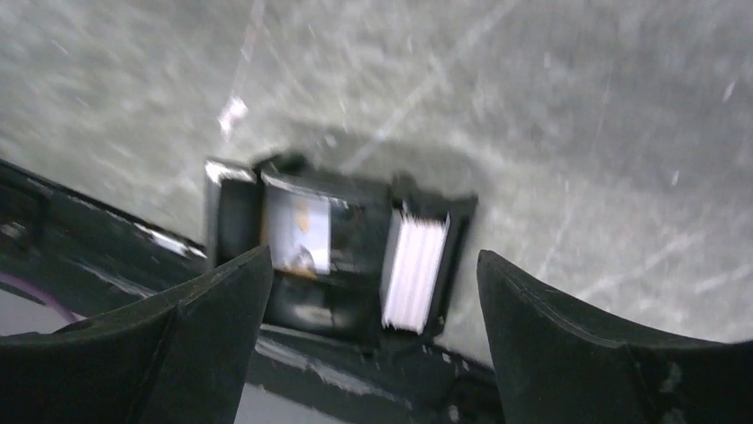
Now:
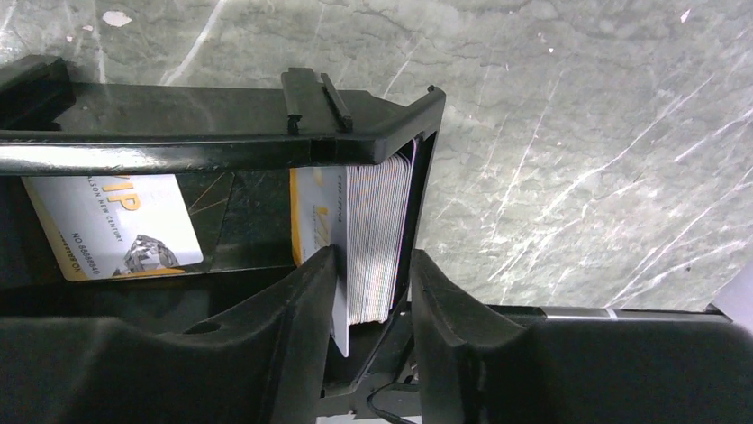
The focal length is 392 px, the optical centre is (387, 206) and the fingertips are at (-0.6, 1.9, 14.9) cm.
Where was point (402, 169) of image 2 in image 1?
[439, 226]
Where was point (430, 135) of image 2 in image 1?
[461, 217]
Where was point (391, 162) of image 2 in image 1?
[434, 220]
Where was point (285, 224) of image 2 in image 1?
[380, 263]
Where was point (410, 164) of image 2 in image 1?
[445, 225]
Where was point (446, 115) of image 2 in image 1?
[491, 215]
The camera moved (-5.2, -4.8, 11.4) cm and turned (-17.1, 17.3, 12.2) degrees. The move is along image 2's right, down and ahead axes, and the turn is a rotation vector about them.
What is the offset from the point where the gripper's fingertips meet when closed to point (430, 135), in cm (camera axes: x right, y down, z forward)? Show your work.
Match in image 1: (461, 217)
Lens distortion: small
With the camera's turn undone = (461, 217) rotated by (17.1, -17.3, -12.2) degrees = (330, 94)
Shift in x = 330 - 430 = -100 px
Pixels from centre = 330 - 387 = -57 px
Depth = (focal length * move right - pixels from centre * move ahead) / shift = (392 * (-5.2) - (-57) * 11.4) / (-100) = (-2038.4 - (-649.8)) / (-100) = -1388.6 / (-100) = 13.9 cm
Right of the camera = (x - centre x) * depth / focal length = (430 - 387) * 13.9 / 392 = 1.5 cm
Down from the camera = (y - centre y) * depth / focal length = (135 - 206) * 13.9 / 392 = -2.5 cm
From the fingertips = (right, down, depth) - fingertips = (1.5, -2.5, 13.9) - (-0.6, 1.9, 14.9) = (2.1, -4.4, -1.0) cm
Would closing now pinch that exact spot? no
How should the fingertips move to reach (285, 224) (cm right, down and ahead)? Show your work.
Match in image 1: (380, 263)
Lens distortion: small
With the camera's turn undone = (380, 263) rotated by (17.1, -17.3, -12.2) degrees = (257, 158)
Shift in y = 158 - 224 = -66 px
Pixels from centre = 158 - 206 = -48 px
Depth = (focal length * move down - pixels from centre * move ahead) / shift = (392 * (-4.8) - (-48) * 11.4) / (-66) = (-1881.6 - (-547.2)) / (-66) = -1334.4 / (-66) = 20.2 cm
Right of the camera = (x - centre x) * depth / focal length = (285 - 387) * 20.2 / 392 = -5.3 cm
Down from the camera = (y - centre y) * depth / focal length = (224 - 206) * 20.2 / 392 = 0.9 cm
From the fingertips = (right, down, depth) - fingertips = (-5.3, 0.9, 20.2) - (-0.6, 1.9, 14.9) = (-4.7, -1.0, 5.3) cm
Would closing now pinch that exact spot? no
